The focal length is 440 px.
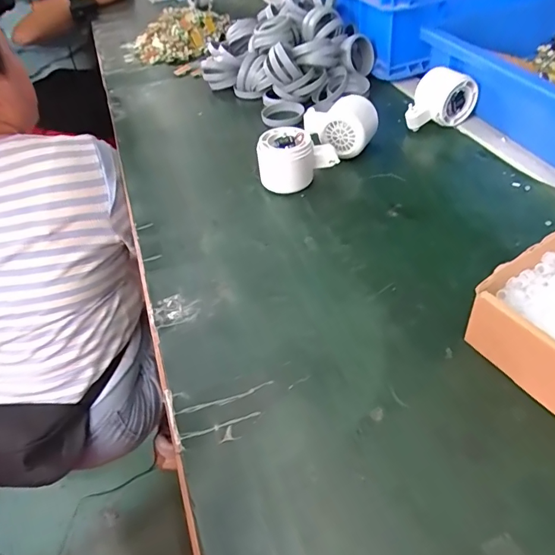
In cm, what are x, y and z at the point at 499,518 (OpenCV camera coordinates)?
(12.3, 13.3, 24.2)

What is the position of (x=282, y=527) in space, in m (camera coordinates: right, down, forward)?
(0.003, 0.141, 0.247)

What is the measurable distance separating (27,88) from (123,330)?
40.3 centimetres

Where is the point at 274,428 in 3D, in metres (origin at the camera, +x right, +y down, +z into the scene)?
(-0.002, 0.100, 0.288)

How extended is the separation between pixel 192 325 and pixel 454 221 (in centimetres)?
27.0

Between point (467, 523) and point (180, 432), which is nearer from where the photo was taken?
point (467, 523)

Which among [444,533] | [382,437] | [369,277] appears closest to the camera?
[444,533]

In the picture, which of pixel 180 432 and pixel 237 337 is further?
pixel 237 337

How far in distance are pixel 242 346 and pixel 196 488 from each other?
107mm

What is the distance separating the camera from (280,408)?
0.299m

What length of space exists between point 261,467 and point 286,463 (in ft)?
0.050

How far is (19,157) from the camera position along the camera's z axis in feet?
2.045

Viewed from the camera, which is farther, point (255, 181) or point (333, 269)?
point (255, 181)

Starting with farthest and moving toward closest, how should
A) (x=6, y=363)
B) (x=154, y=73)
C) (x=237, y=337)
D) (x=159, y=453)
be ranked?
(x=159, y=453), (x=154, y=73), (x=6, y=363), (x=237, y=337)

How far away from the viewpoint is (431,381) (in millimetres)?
304

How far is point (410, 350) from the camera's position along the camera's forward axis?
0.324m

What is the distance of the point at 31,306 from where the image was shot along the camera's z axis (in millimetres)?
652

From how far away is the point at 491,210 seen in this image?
16.97 inches

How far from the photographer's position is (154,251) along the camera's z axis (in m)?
0.428

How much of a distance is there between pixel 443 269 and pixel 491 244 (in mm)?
58

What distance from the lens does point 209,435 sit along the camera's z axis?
0.285 metres

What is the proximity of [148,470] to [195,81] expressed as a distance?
2.760ft

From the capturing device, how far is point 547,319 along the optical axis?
0.291 m
